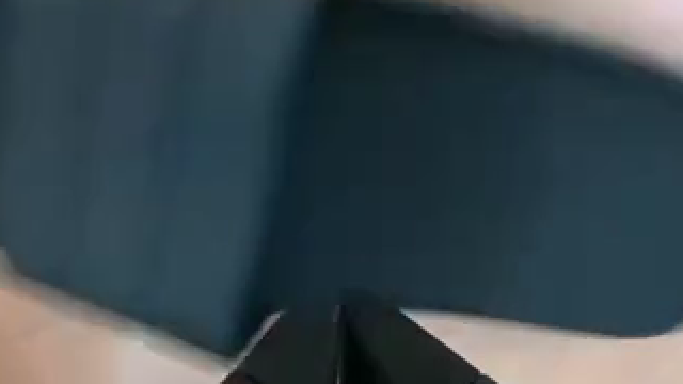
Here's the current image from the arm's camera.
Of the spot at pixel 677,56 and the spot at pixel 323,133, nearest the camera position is the spot at pixel 323,133.
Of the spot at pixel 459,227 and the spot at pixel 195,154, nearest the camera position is the spot at pixel 195,154.
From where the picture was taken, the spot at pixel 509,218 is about 18.1 centimetres away.
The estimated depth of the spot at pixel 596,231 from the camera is 18.8 centimetres.
